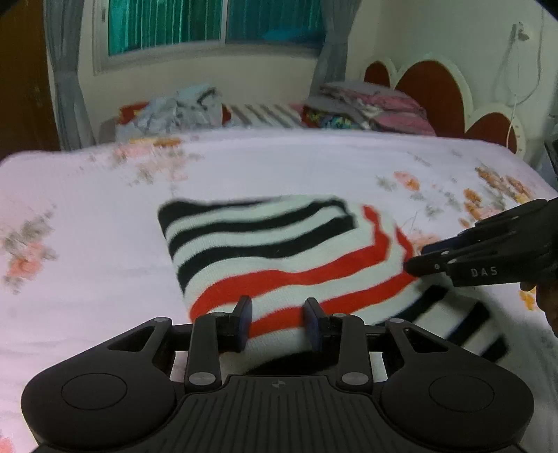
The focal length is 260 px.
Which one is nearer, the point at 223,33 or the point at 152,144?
the point at 152,144

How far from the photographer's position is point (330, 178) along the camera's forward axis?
1.252 feet

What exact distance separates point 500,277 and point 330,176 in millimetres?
288

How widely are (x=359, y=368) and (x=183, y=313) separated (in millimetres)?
165

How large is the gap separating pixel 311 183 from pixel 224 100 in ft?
5.146

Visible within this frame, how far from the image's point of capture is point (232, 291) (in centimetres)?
16.7

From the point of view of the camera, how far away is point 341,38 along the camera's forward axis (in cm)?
149.3

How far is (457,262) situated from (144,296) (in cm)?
26.6

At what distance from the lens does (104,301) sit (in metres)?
0.186

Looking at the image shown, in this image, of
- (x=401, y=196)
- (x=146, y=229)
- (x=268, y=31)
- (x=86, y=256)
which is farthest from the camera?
(x=268, y=31)

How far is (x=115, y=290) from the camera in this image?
7.74 inches

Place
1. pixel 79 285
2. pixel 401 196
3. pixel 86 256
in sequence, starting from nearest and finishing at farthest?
pixel 79 285, pixel 86 256, pixel 401 196

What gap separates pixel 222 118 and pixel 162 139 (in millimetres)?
924

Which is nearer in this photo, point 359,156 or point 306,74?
point 359,156

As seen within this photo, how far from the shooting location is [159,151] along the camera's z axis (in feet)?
1.275

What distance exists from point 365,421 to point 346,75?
228.2 centimetres

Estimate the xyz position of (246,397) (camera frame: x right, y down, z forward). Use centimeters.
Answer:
(-0.8, 3.8, 5.5)

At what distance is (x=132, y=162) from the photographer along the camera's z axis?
355mm

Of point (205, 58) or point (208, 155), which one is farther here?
point (205, 58)

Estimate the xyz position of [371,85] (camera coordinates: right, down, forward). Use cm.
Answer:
(50.8, -86.2, 118.5)

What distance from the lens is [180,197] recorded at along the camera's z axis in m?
0.306

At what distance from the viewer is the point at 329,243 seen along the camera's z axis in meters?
0.227

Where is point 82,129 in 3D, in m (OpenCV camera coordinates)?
(-1.269, -0.723, 1.193)
